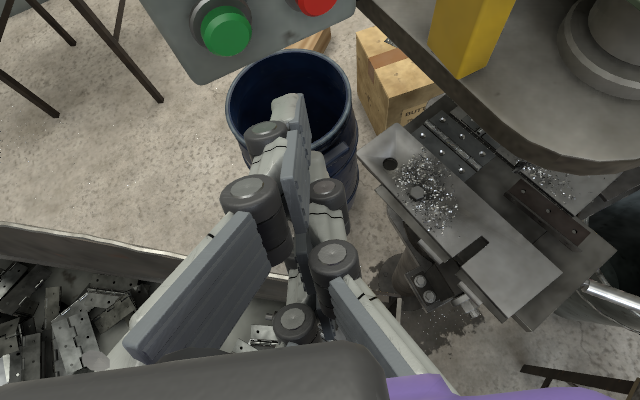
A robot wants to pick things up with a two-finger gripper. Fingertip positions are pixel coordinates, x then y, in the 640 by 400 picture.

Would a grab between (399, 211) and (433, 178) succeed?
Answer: Yes

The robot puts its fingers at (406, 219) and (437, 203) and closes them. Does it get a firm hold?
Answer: No

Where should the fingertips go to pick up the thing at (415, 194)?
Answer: [[398, 187], [436, 201]]

